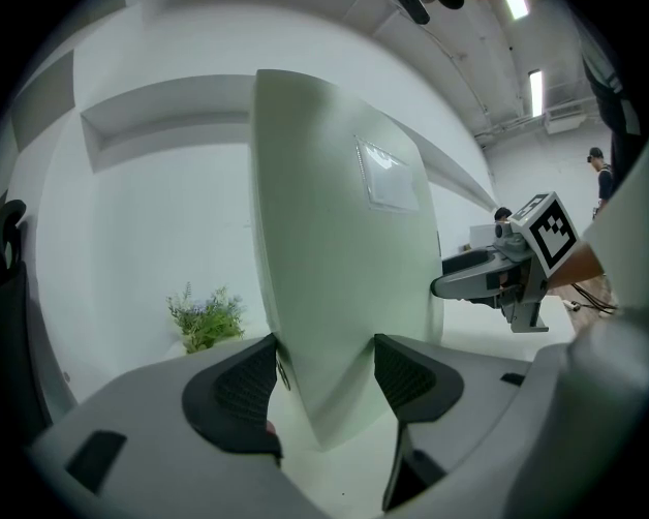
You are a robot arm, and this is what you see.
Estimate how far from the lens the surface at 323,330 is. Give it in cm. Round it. around 8 cm
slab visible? yes
